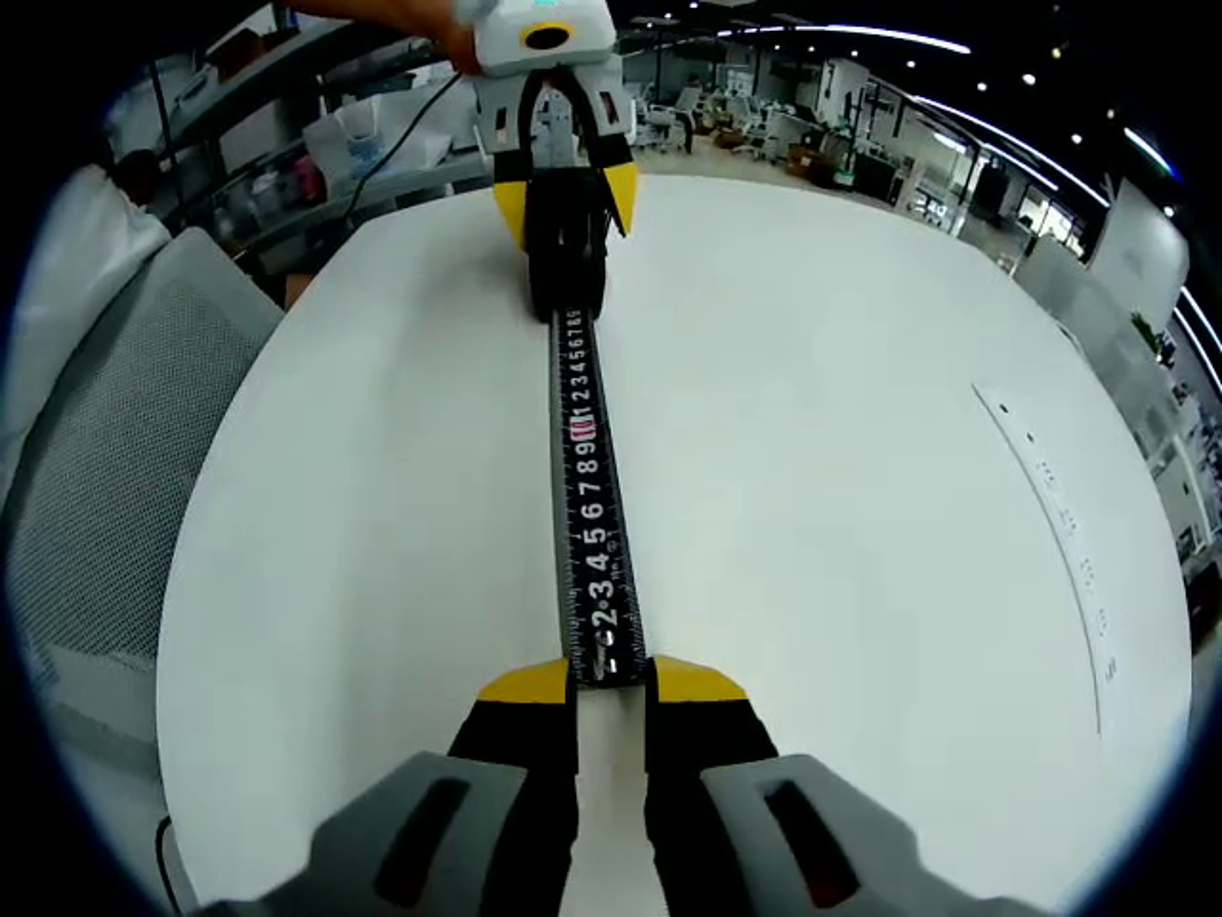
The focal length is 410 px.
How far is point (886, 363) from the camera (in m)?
0.227
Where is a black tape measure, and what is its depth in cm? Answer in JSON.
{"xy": [600, 612], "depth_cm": 12.3}
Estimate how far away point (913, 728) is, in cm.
10.6
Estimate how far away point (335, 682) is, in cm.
11.5
